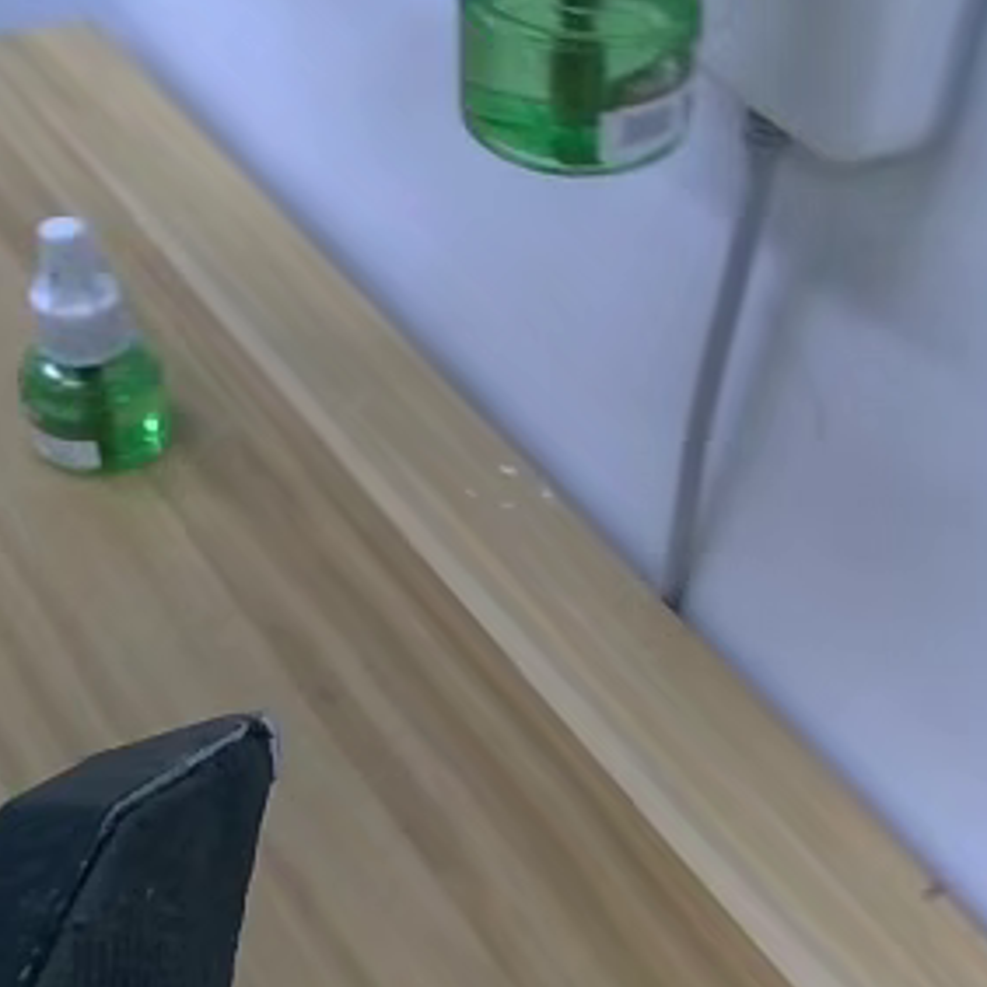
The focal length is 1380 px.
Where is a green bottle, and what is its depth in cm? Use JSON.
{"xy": [92, 383], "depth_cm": 43.8}
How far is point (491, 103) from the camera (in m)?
0.24
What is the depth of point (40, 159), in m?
0.60
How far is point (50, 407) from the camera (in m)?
0.44
